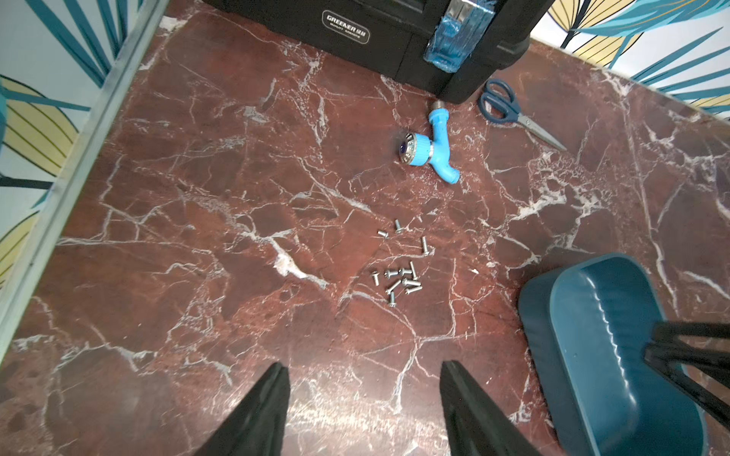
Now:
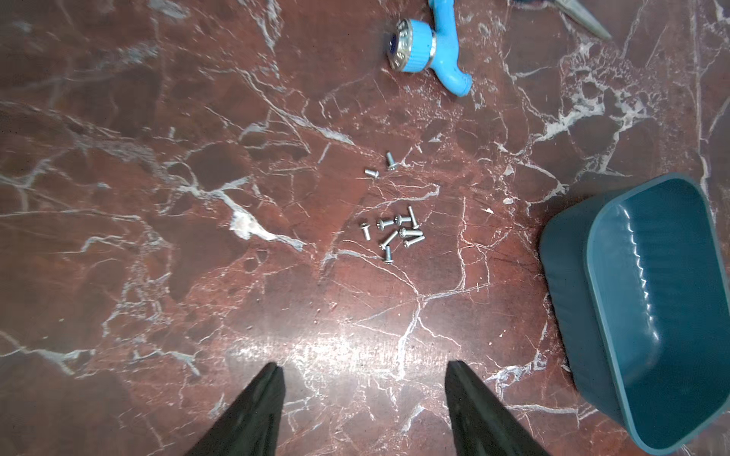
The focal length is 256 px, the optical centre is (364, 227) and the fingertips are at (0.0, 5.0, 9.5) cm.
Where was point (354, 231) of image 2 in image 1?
[366, 277]
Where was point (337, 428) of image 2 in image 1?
[338, 454]
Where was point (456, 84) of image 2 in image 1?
[448, 175]
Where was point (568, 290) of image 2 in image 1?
[542, 344]
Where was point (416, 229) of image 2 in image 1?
[416, 280]
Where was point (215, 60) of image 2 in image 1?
[281, 149]
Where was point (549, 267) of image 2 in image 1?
[527, 323]
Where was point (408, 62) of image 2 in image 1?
[413, 159]
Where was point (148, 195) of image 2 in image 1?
[219, 236]
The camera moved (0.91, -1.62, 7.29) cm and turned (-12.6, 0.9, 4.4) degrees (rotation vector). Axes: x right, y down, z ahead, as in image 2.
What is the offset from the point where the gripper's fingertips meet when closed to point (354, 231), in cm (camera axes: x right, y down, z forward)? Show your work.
Match in image 1: (366, 277)
Lens distortion: small, but non-square pixels can throw off triangulation
Depth by eye: about 24.9 cm
Right of the camera = (x - centre x) * depth / focal length = (354 - 364) * 24.9 / 256 = -1.0 cm
Down from the camera = (y - centre y) * depth / focal length = (231 - 227) * 24.9 / 256 = 0.4 cm
Offset = (right, down, depth) - fingertips = (-1.0, 0.4, 24.9) - (0.0, 5.0, 9.5) = (-1.0, -4.6, 15.4) cm
Between the fingers? no
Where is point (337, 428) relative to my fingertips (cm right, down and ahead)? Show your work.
Match in image 1: (338, 454)
Lens distortion: small
Corrected for the turn = (338, 454) rotated by (12.6, -0.9, -4.4) degrees = (351, 370)
Parallax in y = 370 - 428 = -58 px
Pixels from centre = 370 - 227 = 143 px
Depth = (focal length * move down - pixels from centre * move ahead) / parallax = (256 * (-1.62) - 143 * 7.29) / (-58) = (-414.72 - 1042.47) / (-58) = -1457.19 / (-58) = 25.1 cm
Right of the camera: about -2.7 cm
Down from the camera: about 18.5 cm
Offset = (right, down, depth) - fingertips = (-2.7, 18.5, 25.1) - (0.0, 5.0, 9.5) = (-2.7, 13.5, 15.6) cm
Between the fingers? no
